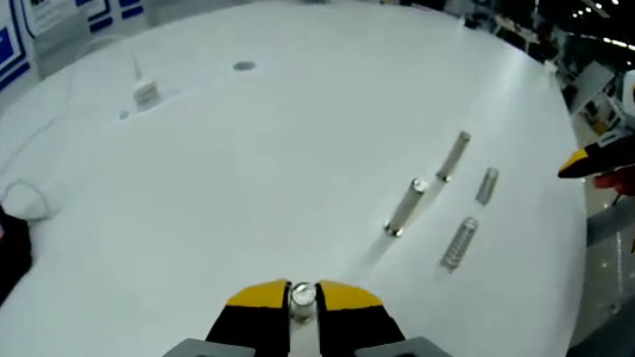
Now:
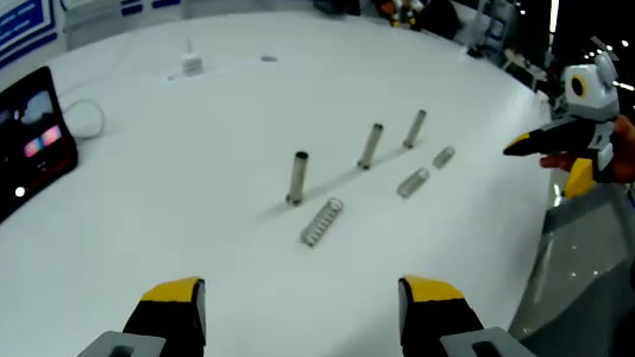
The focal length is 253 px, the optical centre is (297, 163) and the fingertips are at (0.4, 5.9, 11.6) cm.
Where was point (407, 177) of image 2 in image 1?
[455, 234]
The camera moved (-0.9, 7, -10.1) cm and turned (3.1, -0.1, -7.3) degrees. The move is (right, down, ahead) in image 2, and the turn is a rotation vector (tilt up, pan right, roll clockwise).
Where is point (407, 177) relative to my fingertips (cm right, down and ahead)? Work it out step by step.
Match in image 1: (455, 234)
Lens distortion: too large to triangulate
Depth by eye: about 28.4 cm
Right of the camera: about 13.2 cm
Down from the camera: about 1.8 cm
Offset = (right, down, depth) - fingertips = (13.2, 1.8, 28.4) - (0.4, 5.9, 11.6) = (12.8, -4.1, 16.8) cm
If I closed now, would that point be between the fingertips? no
